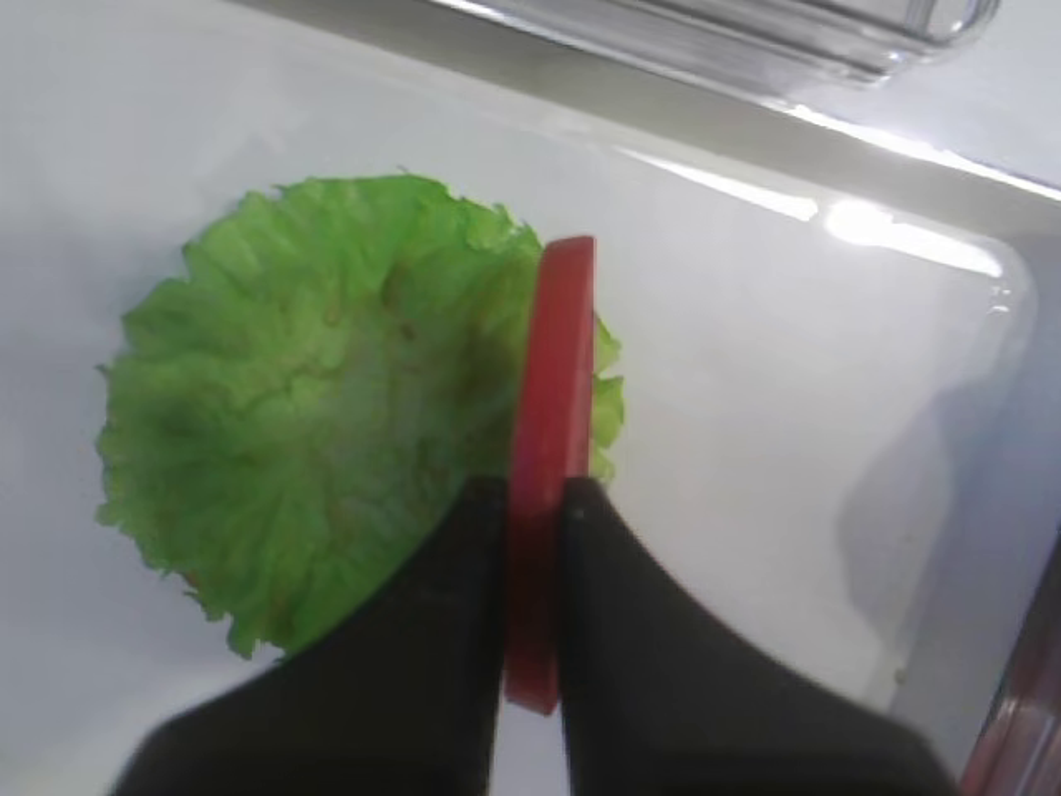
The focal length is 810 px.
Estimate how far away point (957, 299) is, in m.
0.21
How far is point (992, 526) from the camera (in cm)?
22.3
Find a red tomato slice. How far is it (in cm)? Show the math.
Position in the image: (552, 383)
Opposite edges: (519, 704), (578, 238)
Span in the image = sqrt((578 - 519)**2 + (704 - 238)**2) = 470 px
Real span ~ 7.0 cm
Depth = focal length * real span / span in the image = 810 * 7.0 / 470 = 12.1 cm
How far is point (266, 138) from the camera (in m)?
0.20
